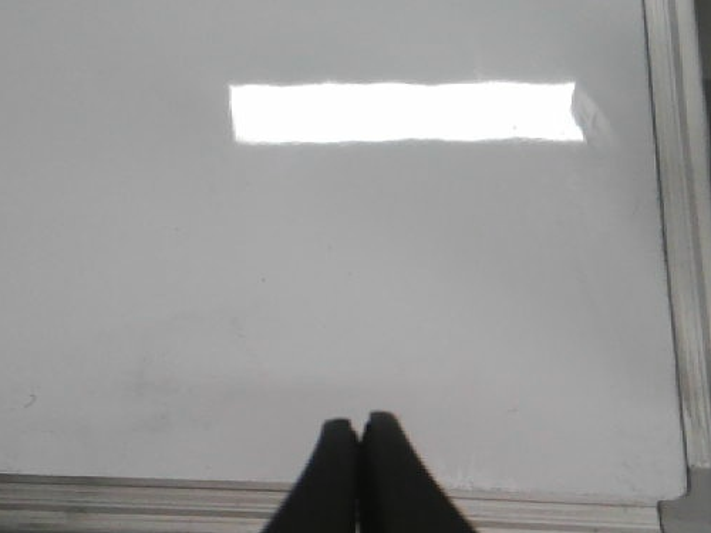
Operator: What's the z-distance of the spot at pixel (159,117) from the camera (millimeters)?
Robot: ~277 millimeters
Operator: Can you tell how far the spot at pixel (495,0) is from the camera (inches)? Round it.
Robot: ~11 inches
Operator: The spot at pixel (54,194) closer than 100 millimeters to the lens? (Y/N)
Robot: N
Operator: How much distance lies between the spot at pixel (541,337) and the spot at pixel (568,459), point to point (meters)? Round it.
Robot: ~0.04 meters
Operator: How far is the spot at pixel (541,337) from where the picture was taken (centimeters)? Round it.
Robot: ~25 centimeters
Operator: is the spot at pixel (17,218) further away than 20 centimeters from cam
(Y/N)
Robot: Y
